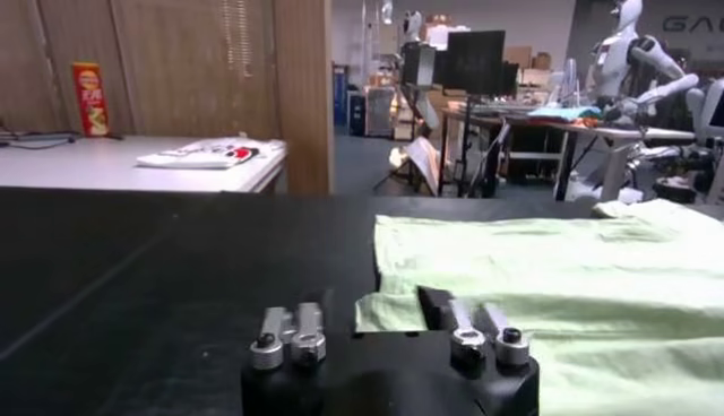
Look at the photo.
The photo places the surface at <316, 187> at a depth of 4 feet.
The surface at <477, 23> is at a depth of 21 feet.
Comparing the surface at <686, 22> with the surface at <586, 395>, the object at greater depth is the surface at <686, 22>.
The surface at <468, 54> has a depth from the camera of 7 feet.
The Euclidean distance from the surface at <316, 187> to the surface at <686, 22> measures 26 feet.
From the lens, the surface at <675, 40> is about 20 feet away.
